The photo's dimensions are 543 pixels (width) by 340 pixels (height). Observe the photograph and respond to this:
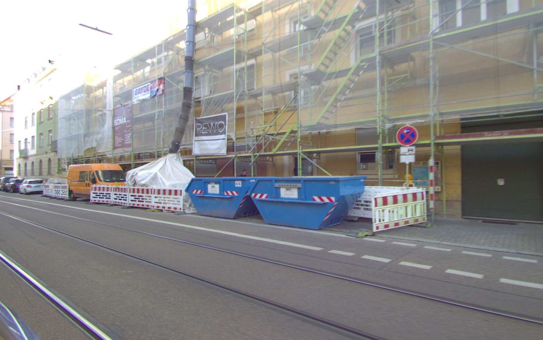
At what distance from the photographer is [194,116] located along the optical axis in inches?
706

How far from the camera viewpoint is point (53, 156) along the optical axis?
37.0m

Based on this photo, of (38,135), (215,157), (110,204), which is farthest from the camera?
(38,135)

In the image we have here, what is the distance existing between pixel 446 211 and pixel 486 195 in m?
1.22

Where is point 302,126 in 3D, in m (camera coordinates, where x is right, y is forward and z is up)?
(1.22, 12.20, 1.67)

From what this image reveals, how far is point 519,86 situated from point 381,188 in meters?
4.92

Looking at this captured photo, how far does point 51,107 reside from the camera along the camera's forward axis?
38.6 m

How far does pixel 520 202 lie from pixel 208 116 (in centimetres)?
1395

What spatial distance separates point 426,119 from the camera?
11.0 meters

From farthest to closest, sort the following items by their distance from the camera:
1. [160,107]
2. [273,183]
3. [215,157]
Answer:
1. [160,107]
2. [215,157]
3. [273,183]

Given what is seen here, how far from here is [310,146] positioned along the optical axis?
14.1m

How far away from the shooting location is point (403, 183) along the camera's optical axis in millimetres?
11483

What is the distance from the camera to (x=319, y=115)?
458 inches

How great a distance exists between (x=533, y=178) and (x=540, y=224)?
1323 mm

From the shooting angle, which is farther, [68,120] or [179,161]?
[68,120]

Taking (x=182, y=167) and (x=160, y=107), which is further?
(x=160, y=107)

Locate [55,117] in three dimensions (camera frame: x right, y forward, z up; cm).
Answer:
(-2649, 3681, 620)

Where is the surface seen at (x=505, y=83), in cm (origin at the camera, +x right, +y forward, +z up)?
(717, 968, 256)

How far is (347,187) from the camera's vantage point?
8727 millimetres

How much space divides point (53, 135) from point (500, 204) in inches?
1747

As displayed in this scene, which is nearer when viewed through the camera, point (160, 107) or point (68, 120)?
point (160, 107)

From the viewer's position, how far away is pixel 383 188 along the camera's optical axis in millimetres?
10023

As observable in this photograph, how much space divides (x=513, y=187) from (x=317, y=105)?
7568 millimetres
